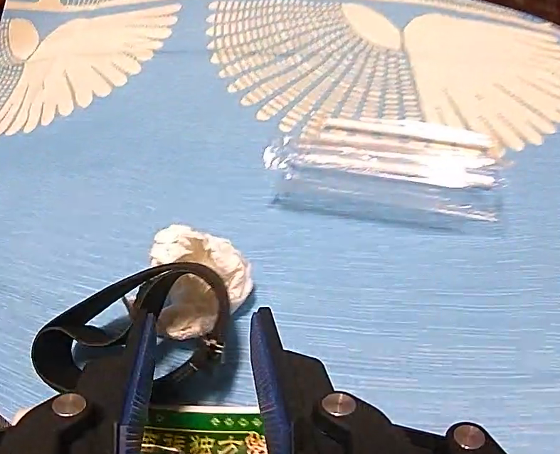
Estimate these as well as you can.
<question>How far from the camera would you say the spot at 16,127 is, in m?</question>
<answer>0.254</answer>
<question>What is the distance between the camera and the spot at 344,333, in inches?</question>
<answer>5.8</answer>
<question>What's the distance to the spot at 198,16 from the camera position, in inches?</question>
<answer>11.6</answer>
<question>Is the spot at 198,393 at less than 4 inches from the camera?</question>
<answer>Nope.</answer>
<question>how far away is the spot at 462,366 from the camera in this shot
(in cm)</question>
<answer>13.3</answer>
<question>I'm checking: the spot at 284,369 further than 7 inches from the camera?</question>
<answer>Nope.</answer>
